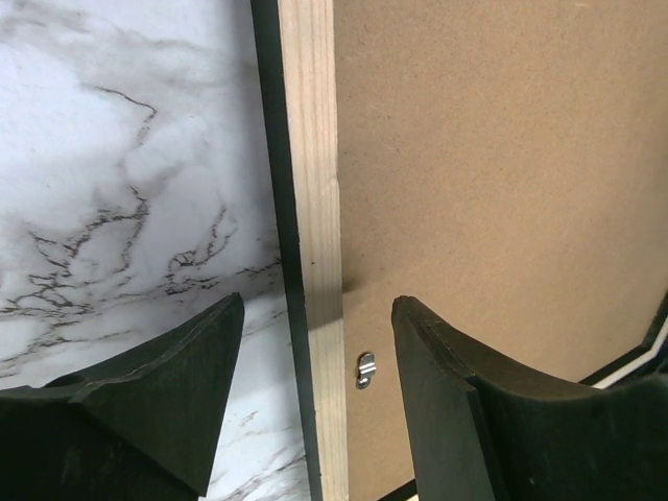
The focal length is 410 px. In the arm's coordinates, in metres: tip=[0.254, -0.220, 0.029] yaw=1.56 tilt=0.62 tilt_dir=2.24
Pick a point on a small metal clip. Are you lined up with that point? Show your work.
Small metal clip: at (367, 359)
Spot straight below the gripper: (319, 307)
Gap right in the picture ≈ 0.030 m
Gap up in the picture ≈ -0.047 m
Picture right, in the arm's axes = (cos(yaw), sin(yaw)) = (cos(1.56), sin(1.56)) = (0.011, 1.000)
Picture up, in the arm's axes = (-sin(yaw), cos(yaw)) = (-1.000, 0.011)
Move = gap right × picture right + gap up × picture up = 0.030 × (0.011, 1.000) + (-0.047) × (-1.000, 0.011) = (0.047, 0.029) m
Goal = tip + move = (0.254, -0.220) + (0.047, 0.029) = (0.301, -0.191) m
Distance to move = √(0.047² + 0.029²) = 0.055 m
Lined up (within 0.02 m)? 0.055 ≥ 0.02, so no
